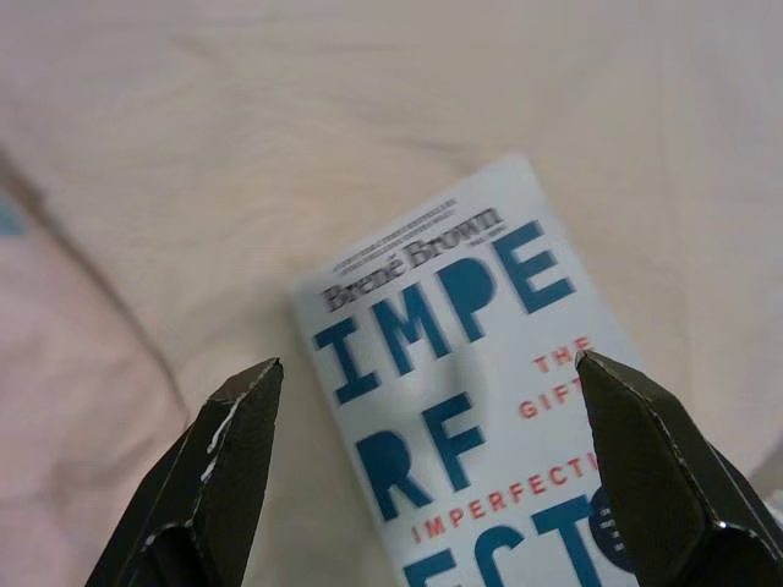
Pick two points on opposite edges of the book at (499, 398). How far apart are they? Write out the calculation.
Physical size ≈ 14.1 cm
Edges: (350, 457), (632, 347)
Apparent size = √((632 - 350)² + (457 - 347)²) = 303 px
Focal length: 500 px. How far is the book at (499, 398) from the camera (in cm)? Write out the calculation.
Depth = focal length · physical size / apparent size = 500 · 14.1 / 303 = 23.3 cm
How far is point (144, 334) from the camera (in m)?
0.24
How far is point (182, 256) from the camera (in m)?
0.28
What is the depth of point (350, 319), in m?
0.26
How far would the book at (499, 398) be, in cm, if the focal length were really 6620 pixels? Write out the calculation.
Depth = focal length · physical size / apparent size = 6620 · 14.1 / 303 = 308.1 cm
